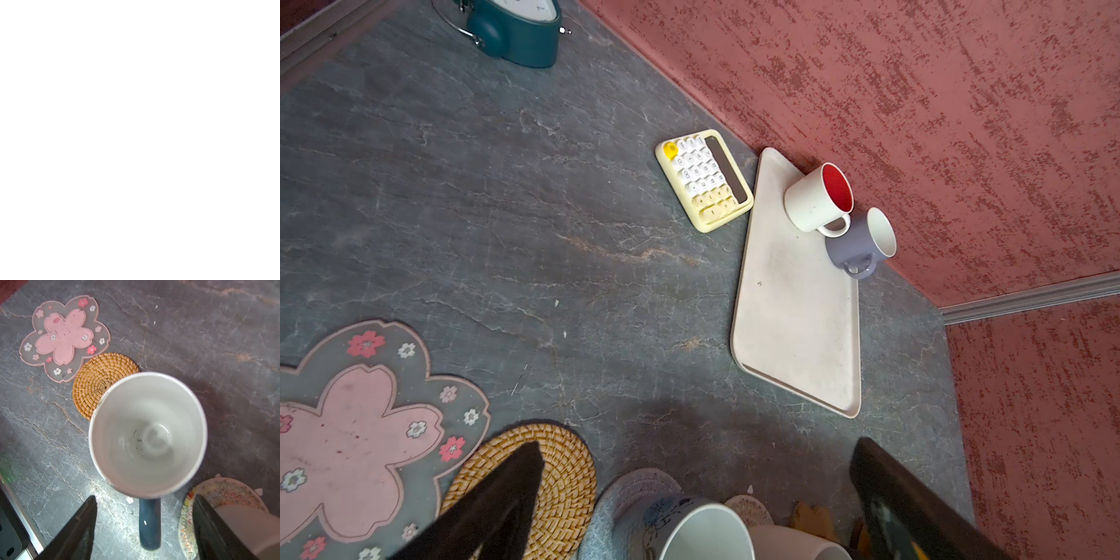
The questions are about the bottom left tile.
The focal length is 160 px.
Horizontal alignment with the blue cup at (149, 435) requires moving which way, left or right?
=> right
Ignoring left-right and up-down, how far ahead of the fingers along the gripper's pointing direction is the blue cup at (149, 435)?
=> 0.12 m
